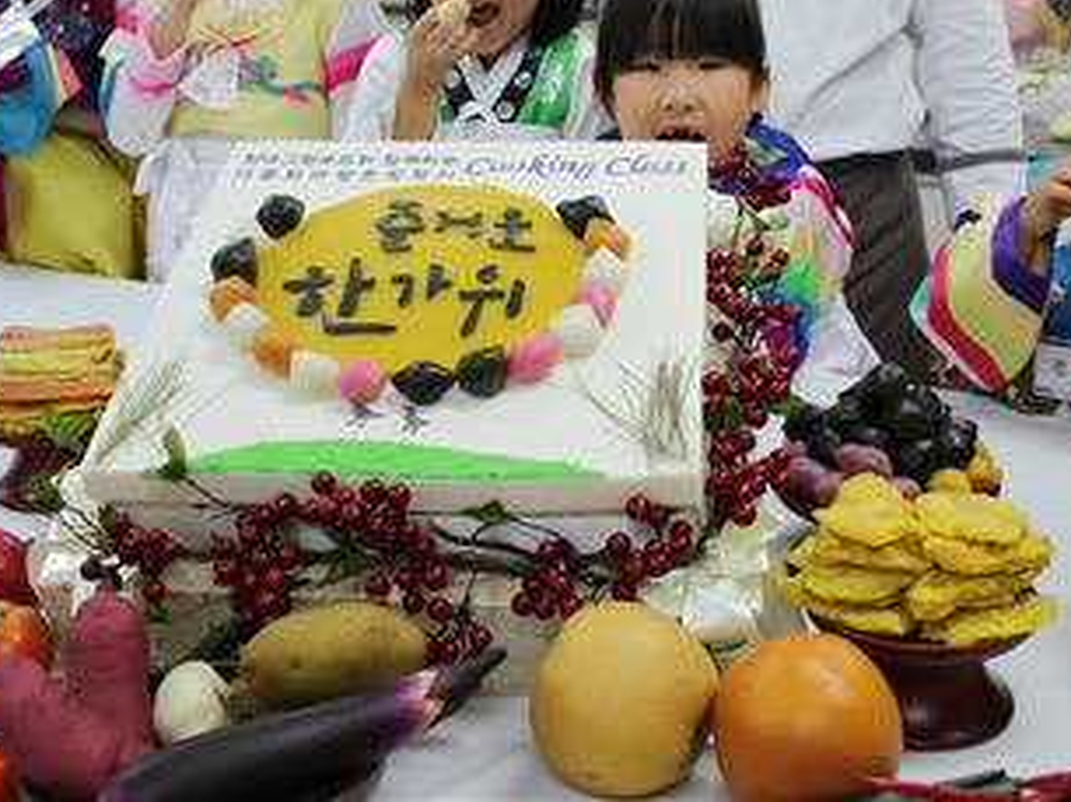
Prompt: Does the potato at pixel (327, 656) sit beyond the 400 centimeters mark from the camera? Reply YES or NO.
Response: NO.

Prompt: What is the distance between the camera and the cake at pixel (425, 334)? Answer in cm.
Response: 172.1 centimeters.

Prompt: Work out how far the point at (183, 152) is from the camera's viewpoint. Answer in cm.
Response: 282.5 centimeters.

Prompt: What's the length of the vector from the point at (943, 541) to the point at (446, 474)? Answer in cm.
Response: 35.0 centimeters.

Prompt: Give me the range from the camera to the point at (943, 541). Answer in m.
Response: 1.548 meters.

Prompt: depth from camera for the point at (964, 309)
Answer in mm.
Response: 2124 millimeters.

